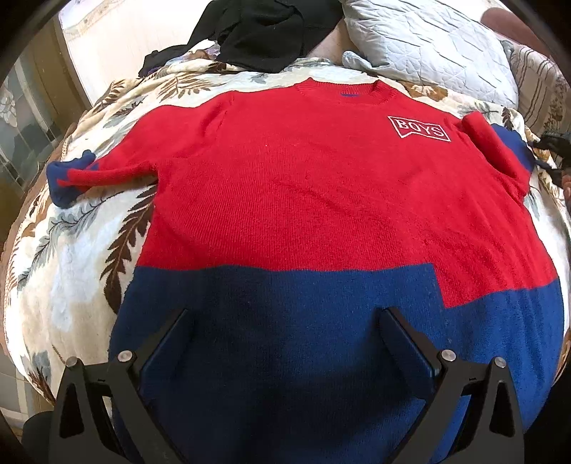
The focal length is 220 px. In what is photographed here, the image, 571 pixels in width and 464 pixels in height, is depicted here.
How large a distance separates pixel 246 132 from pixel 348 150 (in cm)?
10.0

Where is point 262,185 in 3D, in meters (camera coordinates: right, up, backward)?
(-0.016, 0.043, -0.154)

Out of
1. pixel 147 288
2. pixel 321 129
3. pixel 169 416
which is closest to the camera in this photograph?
pixel 169 416

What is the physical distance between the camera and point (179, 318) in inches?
3.59

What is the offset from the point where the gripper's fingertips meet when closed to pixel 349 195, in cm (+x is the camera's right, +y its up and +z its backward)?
(4.7, 7.0, -1.8)

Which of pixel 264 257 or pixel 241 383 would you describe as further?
pixel 264 257

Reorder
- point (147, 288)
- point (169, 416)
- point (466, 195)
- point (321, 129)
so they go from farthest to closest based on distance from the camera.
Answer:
point (321, 129) > point (466, 195) > point (147, 288) > point (169, 416)

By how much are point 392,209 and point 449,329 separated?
3.59 inches

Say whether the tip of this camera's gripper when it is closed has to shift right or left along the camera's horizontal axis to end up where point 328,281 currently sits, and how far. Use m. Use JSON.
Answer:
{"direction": "right", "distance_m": 0.024}

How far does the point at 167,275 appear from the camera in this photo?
0.118 meters

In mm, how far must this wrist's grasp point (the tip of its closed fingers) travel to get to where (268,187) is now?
80

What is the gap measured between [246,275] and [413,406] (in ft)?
0.379

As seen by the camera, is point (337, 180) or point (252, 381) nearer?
point (252, 381)

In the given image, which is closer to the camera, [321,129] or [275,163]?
[275,163]

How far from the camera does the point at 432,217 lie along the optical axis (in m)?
0.137

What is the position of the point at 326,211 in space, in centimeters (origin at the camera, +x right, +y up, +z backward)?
(2.7, 2.2, -14.1)

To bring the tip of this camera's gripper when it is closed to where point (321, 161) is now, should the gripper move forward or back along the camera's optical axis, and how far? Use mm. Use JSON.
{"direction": "forward", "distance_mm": 39}

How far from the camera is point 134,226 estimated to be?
151mm

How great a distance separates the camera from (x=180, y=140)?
0.188 meters

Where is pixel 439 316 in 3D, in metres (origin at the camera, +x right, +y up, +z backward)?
(0.089, -0.040, -0.097)

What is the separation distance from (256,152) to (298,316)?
13.9 cm

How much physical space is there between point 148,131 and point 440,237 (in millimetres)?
308

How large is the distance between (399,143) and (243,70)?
0.374 meters

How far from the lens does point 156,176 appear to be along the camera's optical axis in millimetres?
176

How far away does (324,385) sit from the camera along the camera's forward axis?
0.282ft

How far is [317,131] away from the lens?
19.4 cm

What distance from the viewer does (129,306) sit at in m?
0.104
